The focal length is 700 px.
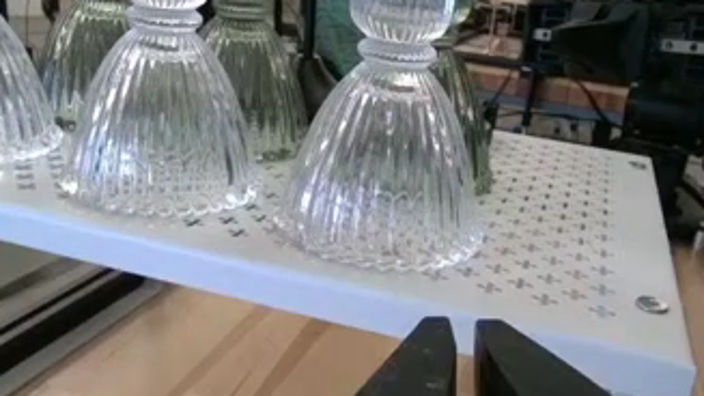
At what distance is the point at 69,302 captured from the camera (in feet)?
1.43

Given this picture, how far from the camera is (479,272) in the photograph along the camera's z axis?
20.9cm

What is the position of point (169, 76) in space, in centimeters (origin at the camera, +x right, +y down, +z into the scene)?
(-5.9, -3.9, 23.4)

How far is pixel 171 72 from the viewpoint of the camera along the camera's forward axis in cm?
23.5

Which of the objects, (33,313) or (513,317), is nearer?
(513,317)

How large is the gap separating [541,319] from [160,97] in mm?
139

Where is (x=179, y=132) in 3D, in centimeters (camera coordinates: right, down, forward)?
(-5.6, -2.1, 23.5)

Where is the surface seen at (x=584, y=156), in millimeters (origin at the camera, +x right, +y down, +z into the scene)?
(122, -22, 358)

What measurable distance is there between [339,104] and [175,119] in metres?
0.06

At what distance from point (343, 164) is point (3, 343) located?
0.901ft

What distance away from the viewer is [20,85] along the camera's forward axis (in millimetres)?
261

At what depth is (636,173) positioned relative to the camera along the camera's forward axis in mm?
335

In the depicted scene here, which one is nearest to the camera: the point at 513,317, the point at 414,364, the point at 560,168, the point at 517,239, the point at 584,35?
the point at 414,364

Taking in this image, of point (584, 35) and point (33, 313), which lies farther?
point (584, 35)

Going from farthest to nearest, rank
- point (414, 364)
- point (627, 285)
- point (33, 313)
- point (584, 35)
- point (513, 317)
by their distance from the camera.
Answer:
point (584, 35) > point (33, 313) > point (627, 285) > point (513, 317) > point (414, 364)

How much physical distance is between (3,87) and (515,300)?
0.19 meters

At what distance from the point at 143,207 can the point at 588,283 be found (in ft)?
0.47

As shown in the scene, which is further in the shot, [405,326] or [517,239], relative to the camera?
[517,239]

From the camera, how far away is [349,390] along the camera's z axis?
0.40m

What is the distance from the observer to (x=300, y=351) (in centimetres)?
43.6

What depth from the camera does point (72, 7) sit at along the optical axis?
33.0cm

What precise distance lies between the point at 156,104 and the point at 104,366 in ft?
0.75

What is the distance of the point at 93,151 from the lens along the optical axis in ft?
0.76
